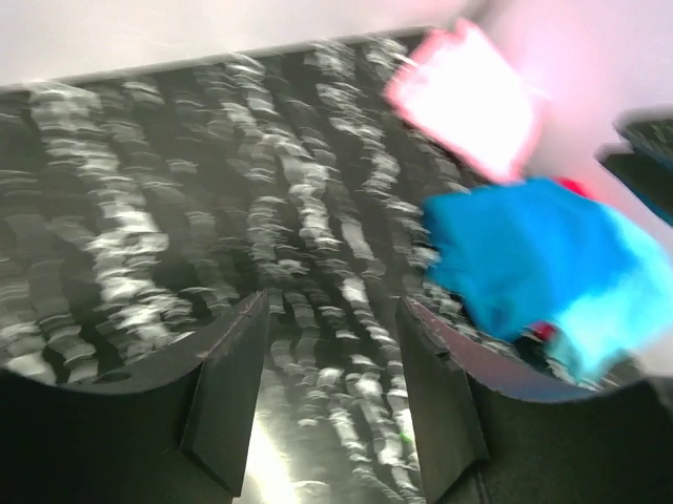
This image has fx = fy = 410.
**Question:** If you measured from the camera, would the pink shirt near (463, 100) or pixel (416, 485) be closer?
[a] pixel (416, 485)
[b] the pink shirt near (463, 100)
**Answer:** a

**Question:** Q: distance between the pink shirt near (463, 100) and pixel (524, 343)?
[a] 217 millimeters
[b] 621 millimeters
[c] 367 millimeters
[d] 129 millimeters
**Answer:** c

**Question:** What is the depth value of pixel (655, 253)?
[a] 788 millimeters
[b] 553 millimeters
**Answer:** b

**Question:** In this picture, how far from the camera is pixel (299, 205)?
[a] 498 millimeters
[b] 2103 millimeters
[c] 1023 millimeters
[d] 4320 millimeters
**Answer:** a

**Question:** Depth estimate for pixel (422, 125), please.
[a] 1229 millimeters
[b] 598 millimeters
**Answer:** b

**Question:** Distance of pixel (524, 343) from the lens?
[a] 1000 millimeters
[b] 1790 millimeters
[c] 559 millimeters
**Answer:** c

